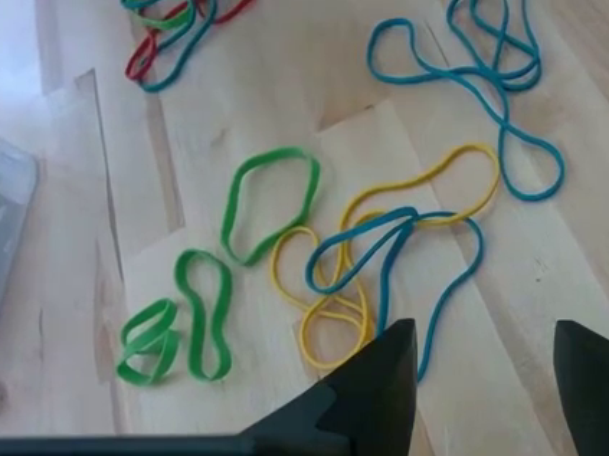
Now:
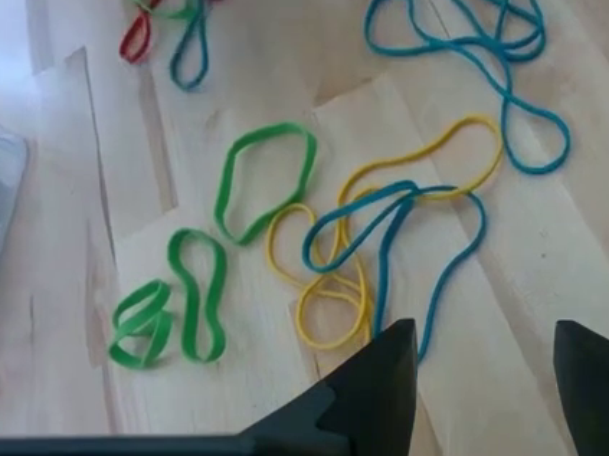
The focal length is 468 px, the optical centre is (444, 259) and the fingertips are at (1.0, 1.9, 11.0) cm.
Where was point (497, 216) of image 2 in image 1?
[494, 241]
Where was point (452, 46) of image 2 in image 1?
[451, 76]
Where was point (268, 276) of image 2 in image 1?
[272, 297]
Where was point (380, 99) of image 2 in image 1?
[381, 126]
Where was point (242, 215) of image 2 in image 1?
[247, 237]
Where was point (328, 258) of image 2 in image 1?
[331, 280]
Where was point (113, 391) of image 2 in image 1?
[120, 407]
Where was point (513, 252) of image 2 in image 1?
[509, 276]
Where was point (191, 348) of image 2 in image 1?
[197, 366]
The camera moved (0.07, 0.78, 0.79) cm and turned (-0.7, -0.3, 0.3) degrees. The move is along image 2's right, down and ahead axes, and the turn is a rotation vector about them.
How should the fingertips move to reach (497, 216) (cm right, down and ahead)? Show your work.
In image 1: (494, 241)
Lens distortion: small
Corrected for the turn = (494, 241) rotated by (0.7, 0.3, -0.3) degrees = (496, 235)
Parallax in y = 235 − 216 = 19 px
Pixels from centre = 235 − 259 = -24 px
Depth = (focal length × move down − pixels from centre × move ahead) / parallax = (468 × 0.78 − (-24) × 0.79) / 19 = (365.04 − (-18.96)) / 19 = 384 / 19 = 20.2 cm
Right of the camera = (x − centre x) × depth / focal length = (497 − 444) × 20.2 / 468 = 2.3 cm
Down from the camera = (y − centre y) × depth / focal length = (216 − 259) × 20.2 / 468 = -1.9 cm
Offset = (right, down, depth) − fingertips = (2.3, -1.9, 20.2) − (1.0, 1.9, 11.0) = (1.3, -3.8, 9.2) cm
Between the fingers? no
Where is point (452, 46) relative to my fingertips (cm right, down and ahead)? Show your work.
In image 1: (451, 76)
Lens distortion: small
Corrected for the turn = (451, 76) rotated by (0.7, 0.3, -0.3) degrees = (453, 69)
Parallax in y = 69 − 46 = 23 px
Pixels from centre = 69 − 259 = -190 px
Depth = (focal length × move down − pixels from centre × move ahead) / parallax = (468 × 0.78 − (-190) × 0.79) / 23 = (365.04 − (-150.1)) / 23 = 515.14 / 23 = 22.4 cm
Right of the camera = (x − centre x) × depth / focal length = (452 − 444) × 22.4 / 468 = 0.4 cm
Down from the camera = (y − centre y) × depth / focal length = (46 − 259) × 22.4 / 468 = -10.2 cm
Offset = (right, down, depth) − fingertips = (0.4, -10.2, 22.4) − (1.0, 1.9, 11.0) = (-0.6, -12.1, 11.4) cm
Between the fingers? no
